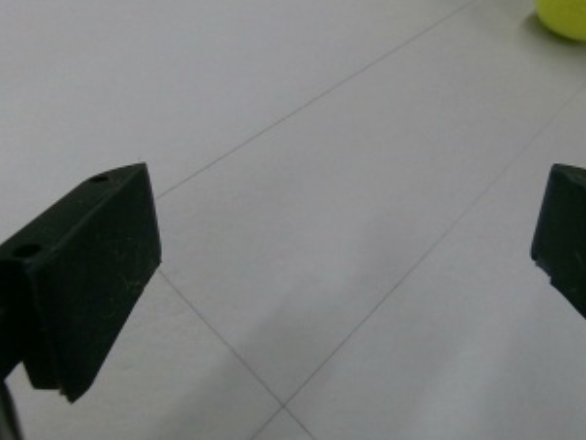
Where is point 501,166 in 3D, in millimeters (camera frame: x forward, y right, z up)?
(189, 97, 25)

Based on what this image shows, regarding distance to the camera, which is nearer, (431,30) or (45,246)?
(45,246)

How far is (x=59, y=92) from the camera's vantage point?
8.08 inches

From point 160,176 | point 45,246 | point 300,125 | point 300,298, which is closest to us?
point 45,246

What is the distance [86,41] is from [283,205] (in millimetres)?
149

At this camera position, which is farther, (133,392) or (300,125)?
(300,125)

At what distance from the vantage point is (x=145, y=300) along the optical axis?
0.476 ft

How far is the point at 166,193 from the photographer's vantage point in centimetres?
17.2

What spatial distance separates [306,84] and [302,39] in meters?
0.041

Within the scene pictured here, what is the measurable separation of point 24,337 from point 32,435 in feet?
0.254

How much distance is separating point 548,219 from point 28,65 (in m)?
0.239

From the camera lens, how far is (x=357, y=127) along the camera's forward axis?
20.0 cm

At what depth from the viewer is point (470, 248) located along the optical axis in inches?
6.40

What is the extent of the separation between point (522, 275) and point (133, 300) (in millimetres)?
139

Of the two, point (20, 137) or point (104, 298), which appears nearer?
point (104, 298)

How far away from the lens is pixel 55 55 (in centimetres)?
22.2

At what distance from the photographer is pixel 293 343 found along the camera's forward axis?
5.44 inches

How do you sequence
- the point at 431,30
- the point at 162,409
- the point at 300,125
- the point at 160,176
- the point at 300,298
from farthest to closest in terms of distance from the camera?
the point at 431,30 > the point at 300,125 > the point at 160,176 > the point at 300,298 > the point at 162,409

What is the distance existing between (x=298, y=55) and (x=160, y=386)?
0.179 metres

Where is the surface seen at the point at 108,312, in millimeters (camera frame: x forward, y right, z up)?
(76, -32, -16)

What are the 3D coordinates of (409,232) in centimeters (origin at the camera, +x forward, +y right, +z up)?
(16.6, 4.7, -0.5)

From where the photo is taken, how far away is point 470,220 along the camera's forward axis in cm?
17.0

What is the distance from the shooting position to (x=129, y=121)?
0.640 ft
